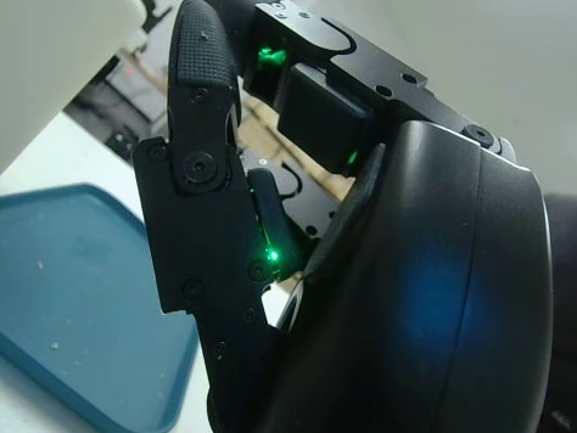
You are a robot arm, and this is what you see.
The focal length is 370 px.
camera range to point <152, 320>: 29.2 centimeters.
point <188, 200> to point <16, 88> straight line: 19.1 centimeters.
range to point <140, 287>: 31.6 centimeters.
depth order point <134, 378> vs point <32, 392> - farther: Point <134, 378>.
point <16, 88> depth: 20.1 centimeters.
